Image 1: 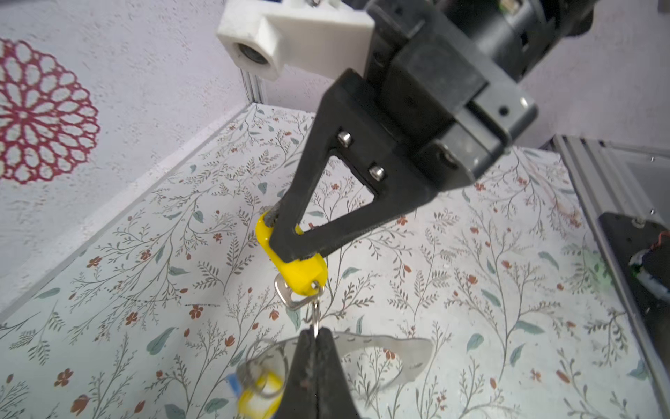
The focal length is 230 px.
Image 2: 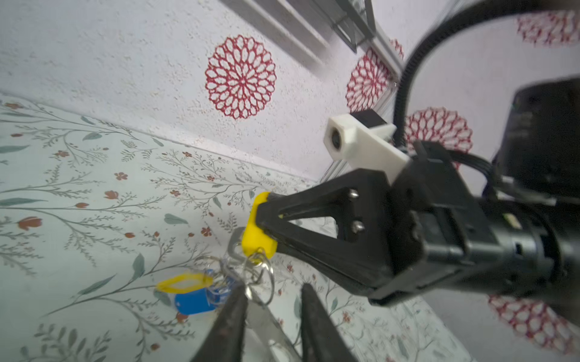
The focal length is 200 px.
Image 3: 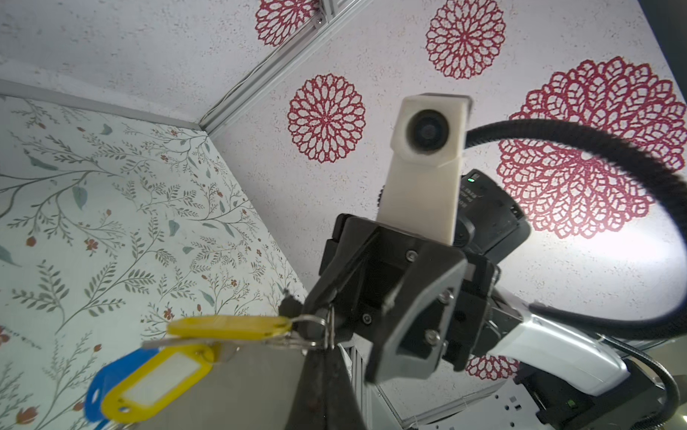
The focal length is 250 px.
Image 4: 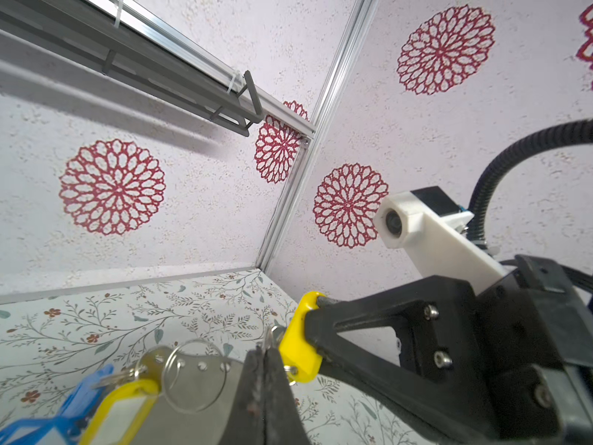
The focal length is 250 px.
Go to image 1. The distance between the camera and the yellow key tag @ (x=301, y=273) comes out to 12.3 centimetres.
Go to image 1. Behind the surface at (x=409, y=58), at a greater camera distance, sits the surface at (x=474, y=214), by 29.6 centimetres.
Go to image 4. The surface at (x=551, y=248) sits 49.1 centimetres from the camera.
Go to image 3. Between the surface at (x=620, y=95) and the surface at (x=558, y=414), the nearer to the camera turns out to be the surface at (x=558, y=414).
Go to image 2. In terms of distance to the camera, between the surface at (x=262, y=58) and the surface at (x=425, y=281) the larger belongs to the surface at (x=262, y=58).
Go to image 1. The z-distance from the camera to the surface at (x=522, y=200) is 38.4 centimetres.
